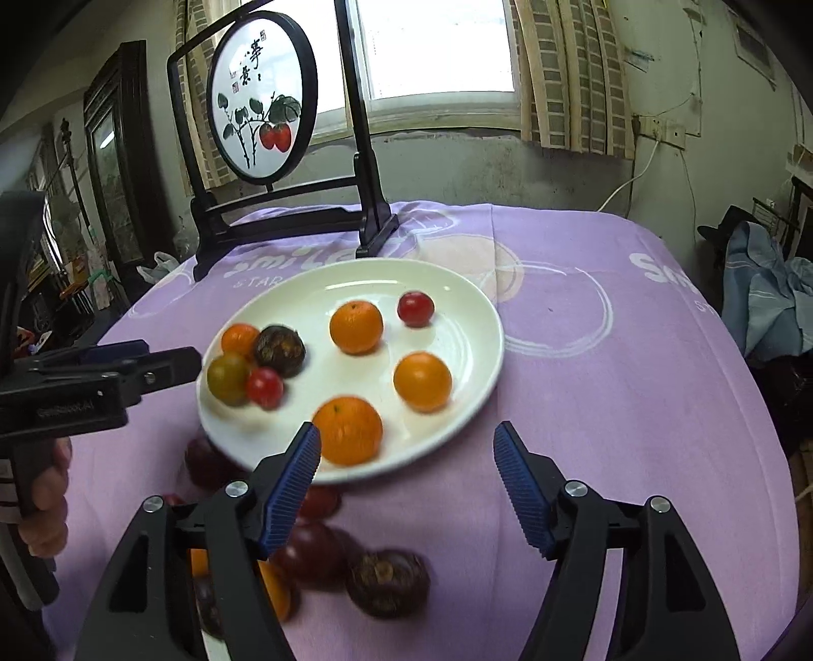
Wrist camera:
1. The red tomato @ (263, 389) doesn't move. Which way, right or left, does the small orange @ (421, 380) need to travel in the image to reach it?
Left
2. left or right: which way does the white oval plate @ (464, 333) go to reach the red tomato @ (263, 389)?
Left
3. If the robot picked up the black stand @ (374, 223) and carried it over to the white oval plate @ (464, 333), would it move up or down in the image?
Down
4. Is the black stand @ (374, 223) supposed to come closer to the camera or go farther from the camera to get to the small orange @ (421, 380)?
Closer
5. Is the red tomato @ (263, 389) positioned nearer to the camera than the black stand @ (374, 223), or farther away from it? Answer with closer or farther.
Closer
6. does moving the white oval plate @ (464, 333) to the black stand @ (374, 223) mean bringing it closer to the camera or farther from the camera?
Farther
